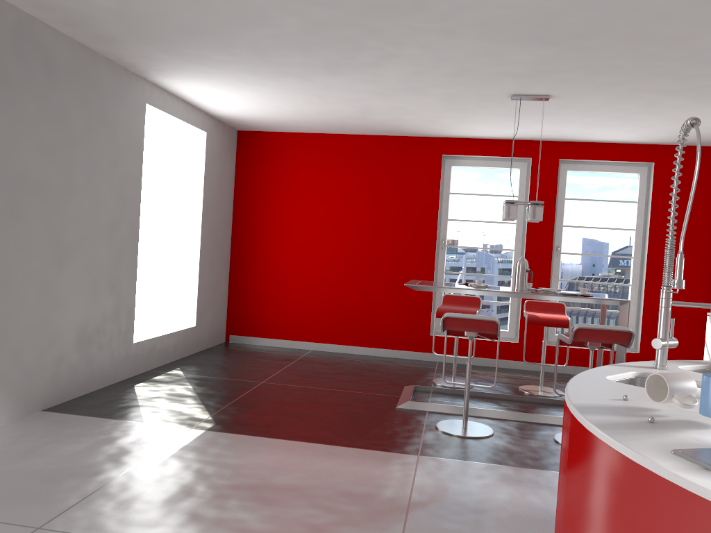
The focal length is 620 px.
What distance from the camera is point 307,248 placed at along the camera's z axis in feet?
24.3

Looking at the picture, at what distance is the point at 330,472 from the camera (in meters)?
3.43

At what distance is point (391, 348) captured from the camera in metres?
7.26

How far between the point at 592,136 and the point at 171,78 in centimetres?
428

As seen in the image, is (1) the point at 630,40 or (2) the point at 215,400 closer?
(1) the point at 630,40

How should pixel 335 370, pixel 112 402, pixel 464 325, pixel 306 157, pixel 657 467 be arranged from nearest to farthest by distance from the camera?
pixel 657 467, pixel 464 325, pixel 112 402, pixel 335 370, pixel 306 157

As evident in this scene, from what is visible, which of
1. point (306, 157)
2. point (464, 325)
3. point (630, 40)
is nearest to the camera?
point (630, 40)

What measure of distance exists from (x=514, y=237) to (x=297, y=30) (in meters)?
4.08

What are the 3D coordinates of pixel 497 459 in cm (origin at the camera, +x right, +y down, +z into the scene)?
(89, 121, 384)

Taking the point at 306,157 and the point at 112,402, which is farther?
the point at 306,157

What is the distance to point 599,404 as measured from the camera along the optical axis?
1676 millimetres

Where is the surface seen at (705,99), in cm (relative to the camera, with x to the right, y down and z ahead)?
(275, -131, 484)

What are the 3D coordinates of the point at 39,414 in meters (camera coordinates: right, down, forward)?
(-2.14, 1.00, 4.16)

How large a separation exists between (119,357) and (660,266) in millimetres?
5610

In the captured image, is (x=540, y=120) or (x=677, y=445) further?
(x=540, y=120)

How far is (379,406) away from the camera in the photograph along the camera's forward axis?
496 cm

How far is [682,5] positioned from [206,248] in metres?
5.10

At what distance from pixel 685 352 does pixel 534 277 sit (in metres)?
1.79

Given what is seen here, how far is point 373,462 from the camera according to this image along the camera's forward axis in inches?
144

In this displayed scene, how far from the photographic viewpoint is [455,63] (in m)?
4.33

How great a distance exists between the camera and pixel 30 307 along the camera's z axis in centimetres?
408

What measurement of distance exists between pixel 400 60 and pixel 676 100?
232cm

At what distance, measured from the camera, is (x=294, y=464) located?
3.53 m
